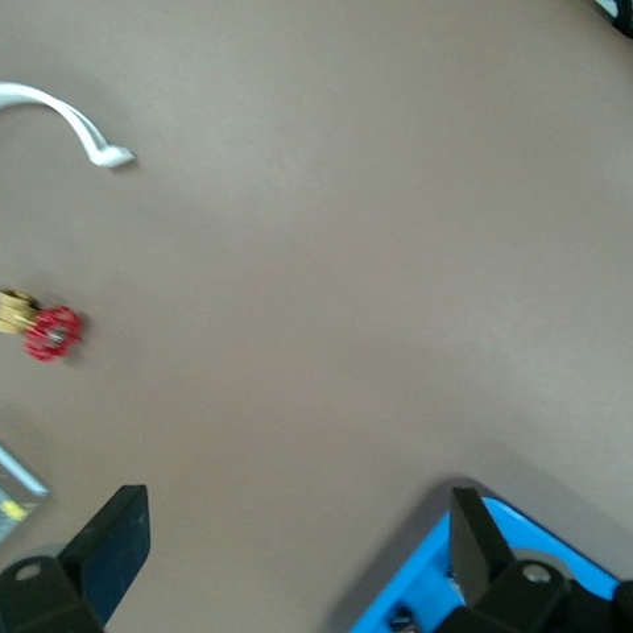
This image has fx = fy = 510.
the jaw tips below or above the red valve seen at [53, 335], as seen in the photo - below
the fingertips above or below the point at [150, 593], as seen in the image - above
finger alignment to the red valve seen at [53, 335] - left: 23.0 cm and up: 2.6 cm
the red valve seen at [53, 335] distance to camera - 43.8 cm
